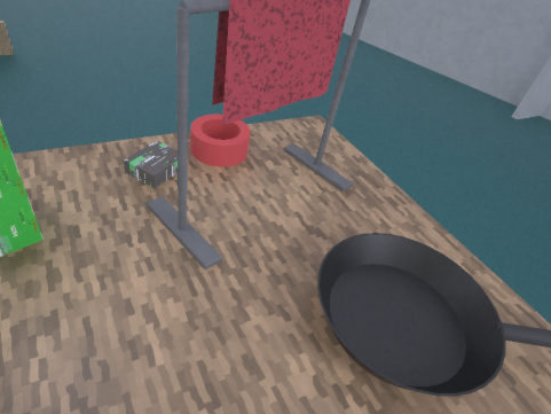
The z-distance from the camera to the pan at (424,317) is 52.8 centimeters.
Out of point (165,227) and point (466,360), the one further from the camera is point (165,227).
Seen from the camera, point (404,332) lies at a depth of 50.4 centimeters.
The depth of point (398,306) is 53.4 centimeters.
Relative to the camera, point (7,192) sits at a depth of 44.0 centimeters.
Point (16,147) appears at a camera distance of 174.7 centimeters.
From the pan at (424,317) to point (398,306) it is 3.7 centimeters.
